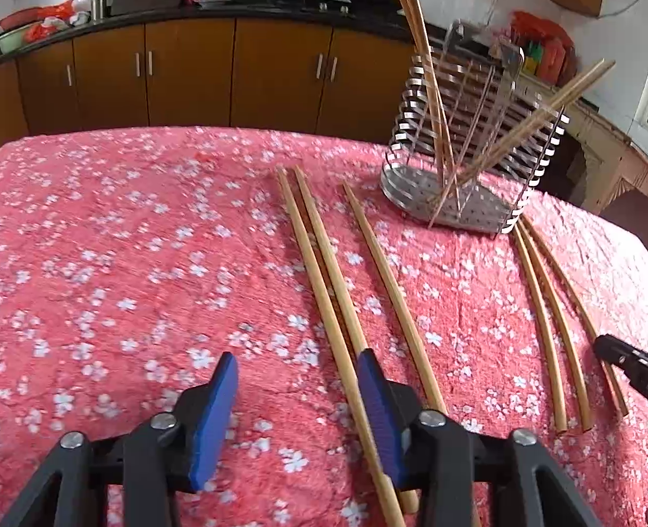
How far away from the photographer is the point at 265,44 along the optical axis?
102.6cm

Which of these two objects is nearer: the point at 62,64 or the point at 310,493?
the point at 310,493

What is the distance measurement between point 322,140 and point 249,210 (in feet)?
0.51

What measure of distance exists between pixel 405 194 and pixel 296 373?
0.17 m

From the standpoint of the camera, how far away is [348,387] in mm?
142

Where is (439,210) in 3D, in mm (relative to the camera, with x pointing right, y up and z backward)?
(91, 42, -239)

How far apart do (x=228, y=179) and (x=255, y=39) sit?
1121 mm

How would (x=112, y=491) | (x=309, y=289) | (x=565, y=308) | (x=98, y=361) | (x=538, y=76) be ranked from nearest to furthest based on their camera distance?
(x=112, y=491) → (x=98, y=361) → (x=309, y=289) → (x=565, y=308) → (x=538, y=76)

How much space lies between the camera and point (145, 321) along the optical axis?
0.15 m

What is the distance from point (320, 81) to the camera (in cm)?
116.8

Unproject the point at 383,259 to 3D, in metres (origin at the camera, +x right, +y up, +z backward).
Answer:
(0.038, 0.003, -0.206)

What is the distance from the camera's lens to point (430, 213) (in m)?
0.25

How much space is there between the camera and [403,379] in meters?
0.15

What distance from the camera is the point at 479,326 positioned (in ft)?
0.62

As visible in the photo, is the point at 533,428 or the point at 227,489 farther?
the point at 533,428

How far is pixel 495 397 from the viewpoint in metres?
0.15

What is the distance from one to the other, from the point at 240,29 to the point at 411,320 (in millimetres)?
1279

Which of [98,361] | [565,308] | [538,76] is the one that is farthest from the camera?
[538,76]

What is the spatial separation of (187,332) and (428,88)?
0.22m

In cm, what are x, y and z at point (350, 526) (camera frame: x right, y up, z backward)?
(1.3, -10.6, -9.8)

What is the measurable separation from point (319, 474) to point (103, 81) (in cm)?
156.7

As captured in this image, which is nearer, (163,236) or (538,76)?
(163,236)

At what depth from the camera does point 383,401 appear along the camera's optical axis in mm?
88
